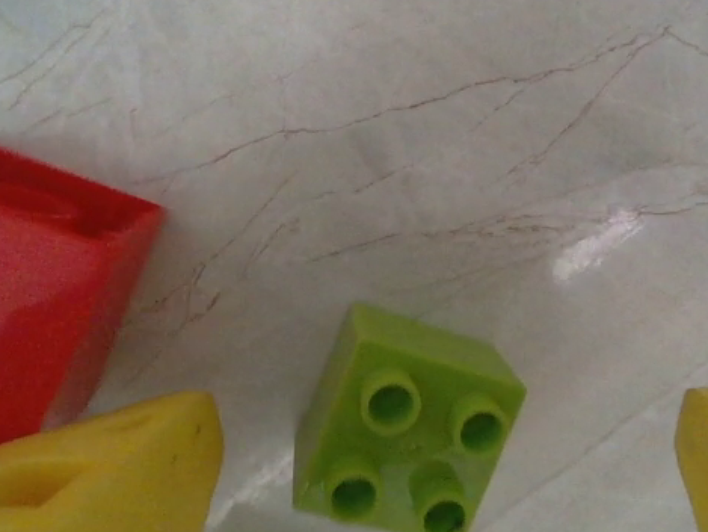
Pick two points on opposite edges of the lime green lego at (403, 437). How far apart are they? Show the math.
True size ≈ 3.4 cm
Edges: (374, 525), (439, 330)
Apparent size = √((439 - 374)² + (525 - 330)²) = 206 px
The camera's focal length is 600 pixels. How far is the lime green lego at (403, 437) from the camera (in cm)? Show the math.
Distance = focal length × true size / apparent size = 600 × 3.4 / 206 = 9.9 cm
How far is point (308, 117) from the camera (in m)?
0.107
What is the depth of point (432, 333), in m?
0.112
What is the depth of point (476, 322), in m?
0.119
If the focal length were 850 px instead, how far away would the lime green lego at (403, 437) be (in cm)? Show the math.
Distance = focal length × true size / apparent size = 850 × 3.4 / 206 = 14.0 cm
